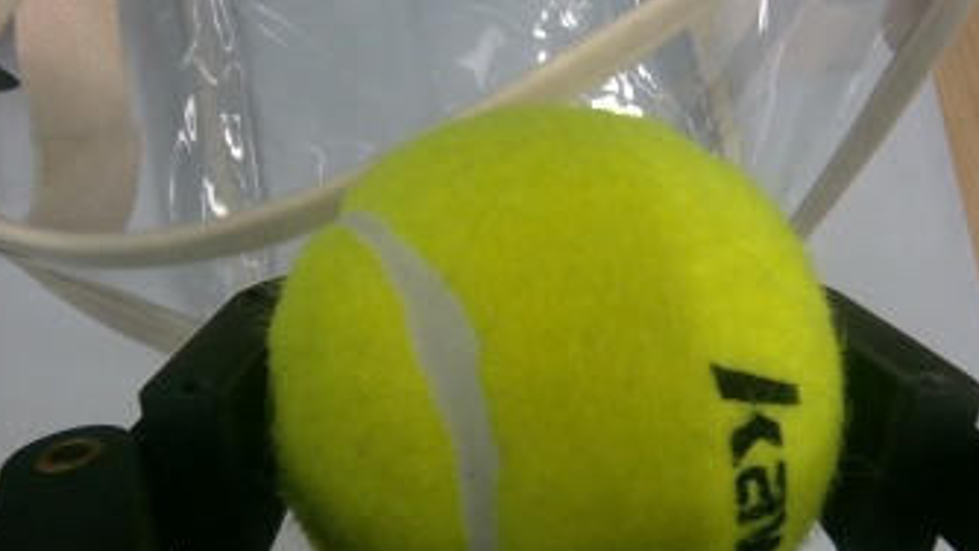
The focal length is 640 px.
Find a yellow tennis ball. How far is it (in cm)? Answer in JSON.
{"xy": [558, 353], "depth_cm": 6.1}
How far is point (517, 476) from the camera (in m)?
0.06
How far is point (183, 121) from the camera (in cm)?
31.8
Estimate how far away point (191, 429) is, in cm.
7.1
